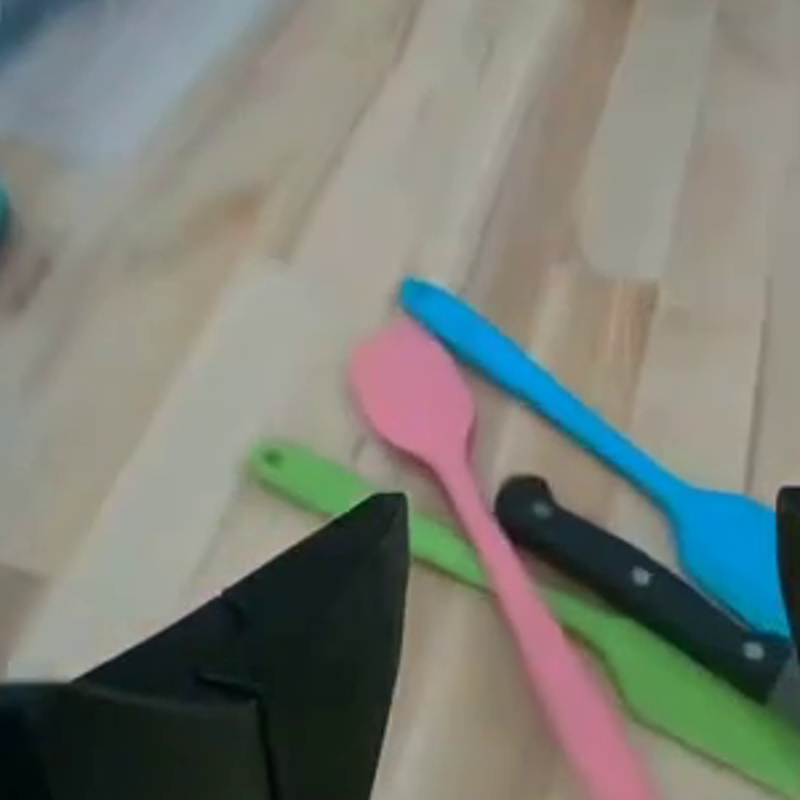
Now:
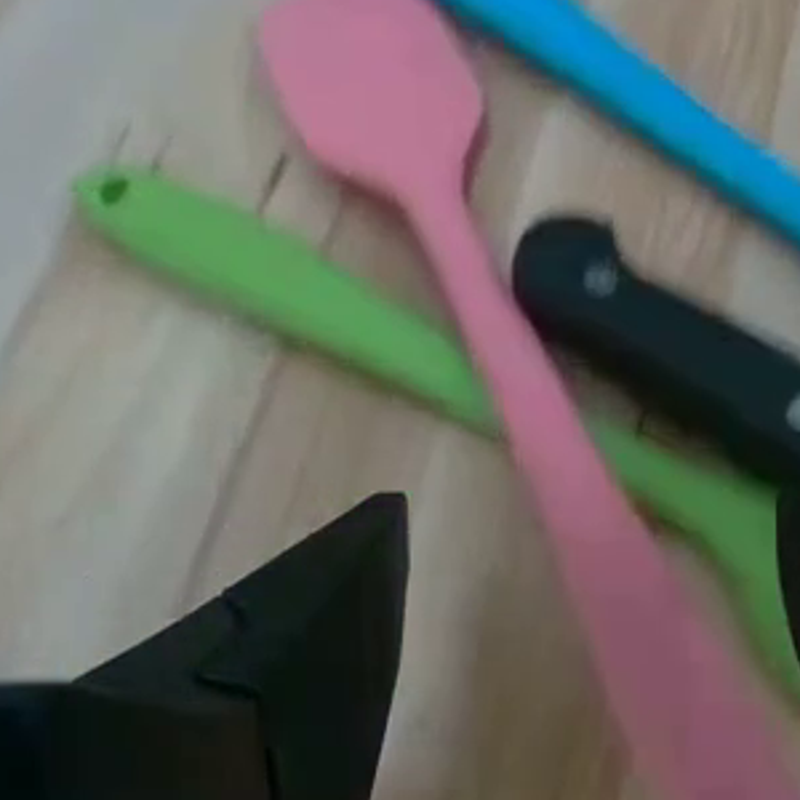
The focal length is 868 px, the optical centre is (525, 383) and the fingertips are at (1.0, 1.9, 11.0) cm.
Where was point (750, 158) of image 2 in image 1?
[618, 442]
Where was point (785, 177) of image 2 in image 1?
[637, 453]
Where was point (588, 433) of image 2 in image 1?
[534, 588]
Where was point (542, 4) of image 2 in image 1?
[506, 351]
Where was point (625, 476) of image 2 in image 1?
[556, 611]
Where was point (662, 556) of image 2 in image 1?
[576, 652]
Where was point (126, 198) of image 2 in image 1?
[283, 464]
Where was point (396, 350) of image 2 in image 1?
[432, 546]
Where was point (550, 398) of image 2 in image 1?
[514, 570]
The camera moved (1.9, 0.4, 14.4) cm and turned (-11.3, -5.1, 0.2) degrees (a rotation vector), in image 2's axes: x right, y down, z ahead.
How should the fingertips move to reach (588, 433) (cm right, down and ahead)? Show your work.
Same point in image 1: (534, 588)
Lens distortion: small, but the point shifts too little to triangulate reliably
Depth by eye ≈ 13.9 cm
Right of the camera = (x - centre x) * depth / focal length = (588 - 525) * 13.9 / 868 = 1.0 cm
Down from the camera = (y - centre y) * depth / focal length = (433 - 383) * 13.9 / 868 = 0.8 cm
Offset = (right, down, depth) - fingertips = (1.0, 0.8, 13.9) - (1.0, 1.9, 11.0) = (0.0, -1.1, 2.9) cm
Is that point where the fingertips would close? no
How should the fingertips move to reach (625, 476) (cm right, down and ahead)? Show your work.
Same point in image 1: (556, 611)
Lens distortion: too large to triangulate
Depth by eye ≈ 13.8 cm
Right of the camera = (x - centre x) * depth / focal length = (625 - 525) * 13.8 / 868 = 1.6 cm
Down from the camera = (y - centre y) * depth / focal length = (476 - 383) * 13.8 / 868 = 1.5 cm
Offset = (right, down, depth) - fingertips = (1.6, 1.5, 13.8) - (1.0, 1.9, 11.0) = (0.6, -0.4, 2.8) cm
Is that point where the fingertips would close? no
